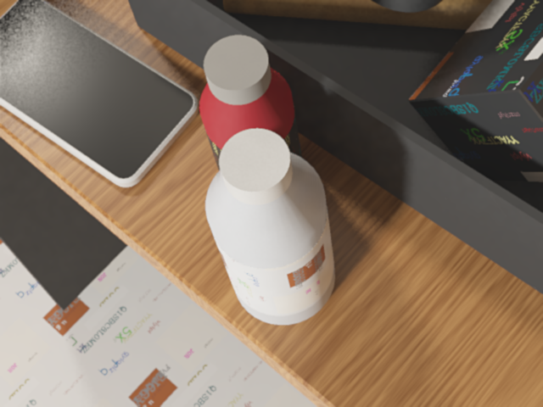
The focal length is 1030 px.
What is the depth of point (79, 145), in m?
0.597
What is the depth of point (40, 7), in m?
0.642
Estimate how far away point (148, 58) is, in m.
0.628
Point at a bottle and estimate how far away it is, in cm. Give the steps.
Location: (271, 228)
Edge pixels: (218, 247), (326, 205)
Size in pixels = sqrt((326 - 218)^2 + (247 - 205)^2) = 116 px
Actual size: about 5.4 cm
Distance from the camera = focal length * actual size / size in pixels = 1030 * 5.4 / 116 = 47.9 cm
